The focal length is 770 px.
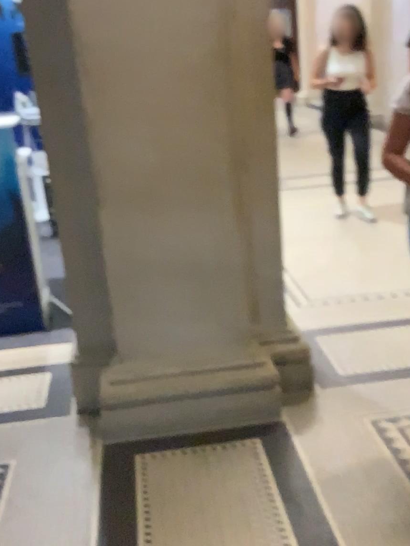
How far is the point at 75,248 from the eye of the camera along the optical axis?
3.09 metres

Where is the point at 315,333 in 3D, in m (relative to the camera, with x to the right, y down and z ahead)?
(0.56, 0.31, 3.93)

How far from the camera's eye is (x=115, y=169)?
2.80 metres

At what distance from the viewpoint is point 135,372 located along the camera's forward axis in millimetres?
3006

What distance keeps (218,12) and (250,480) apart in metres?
1.63

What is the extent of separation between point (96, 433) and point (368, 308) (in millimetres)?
1814

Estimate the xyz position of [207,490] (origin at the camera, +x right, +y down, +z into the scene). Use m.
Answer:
(0.01, 0.75, 2.60)

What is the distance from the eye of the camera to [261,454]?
111 inches

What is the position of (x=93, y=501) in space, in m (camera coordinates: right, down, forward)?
(-0.38, 0.78, 2.60)

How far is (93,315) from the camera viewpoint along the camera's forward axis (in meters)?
3.13

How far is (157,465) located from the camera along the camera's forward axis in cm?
280

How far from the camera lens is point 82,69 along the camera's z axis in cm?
281

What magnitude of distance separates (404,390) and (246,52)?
1.50m

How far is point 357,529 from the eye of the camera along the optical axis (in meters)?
2.31

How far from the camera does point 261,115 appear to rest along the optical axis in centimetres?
295
